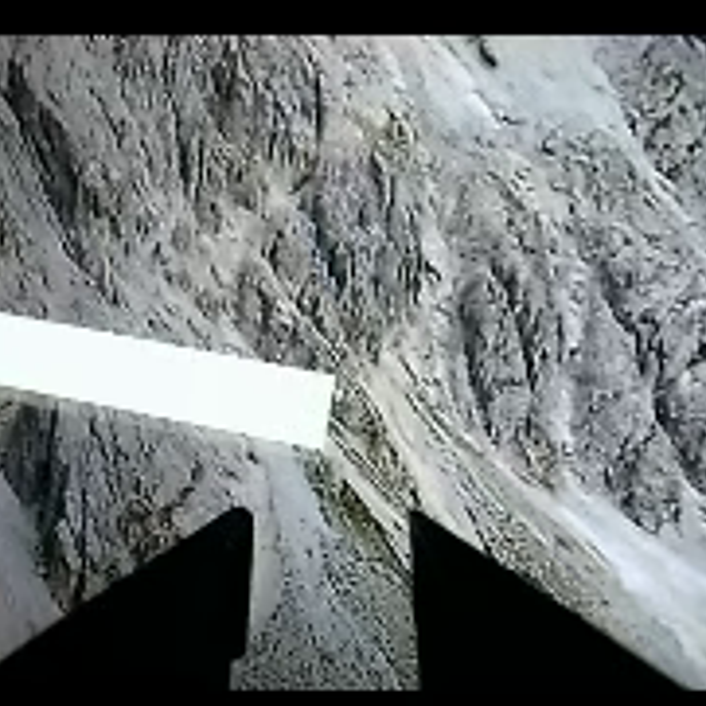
<question>Camera-to-pixel (146, 278) range? Answer in millimeters. No need to be exact. Number only.</question>
<answer>389</answer>
<question>Estimate the camera's range to pixel (216, 294). Answer in millimeters. No need to be exact. Number only.</question>
<answer>384</answer>
<question>Can you tell how far pixel (505, 274) is from the camera? Answer in millimeters. No need to be exact. Number only.</question>
<answer>365</answer>
<question>Looking at this photo, what's the depth of pixel (341, 317)? Answer in millimeters. No need to be exact. Number only.</question>
<answer>376</answer>
<question>What's the spatial distance between pixel (505, 274) and pixel (653, 142)? Answer in millimeters. No need to be exact. Number only.</question>
<answer>73</answer>
<question>What's the distance from my viewpoint to pixel (653, 142)? Answer in millimeters. No need to be exact. Number only.</question>
<answer>353</answer>
<question>Camera-to-pixel (193, 462) range? Answer in millimeters. No need to be exact. Number only.</question>
<answer>390</answer>
